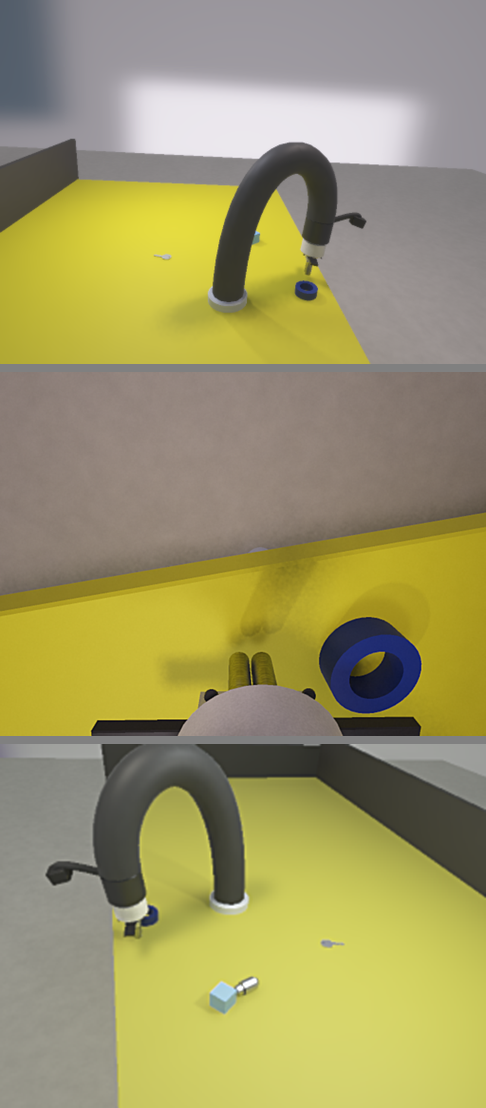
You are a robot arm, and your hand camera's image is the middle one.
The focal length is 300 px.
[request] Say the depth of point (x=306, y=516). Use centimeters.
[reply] Its depth is about 90.2 cm.
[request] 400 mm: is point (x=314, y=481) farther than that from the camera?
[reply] Yes.
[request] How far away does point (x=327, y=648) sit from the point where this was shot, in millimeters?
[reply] Roughly 175 mm.
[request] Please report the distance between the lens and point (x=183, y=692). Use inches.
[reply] Roughly 7.1 in from the viewpoint.
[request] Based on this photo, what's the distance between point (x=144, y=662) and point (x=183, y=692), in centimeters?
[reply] 3.1 cm or so.
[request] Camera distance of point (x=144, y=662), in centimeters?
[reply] About 17.2 cm.
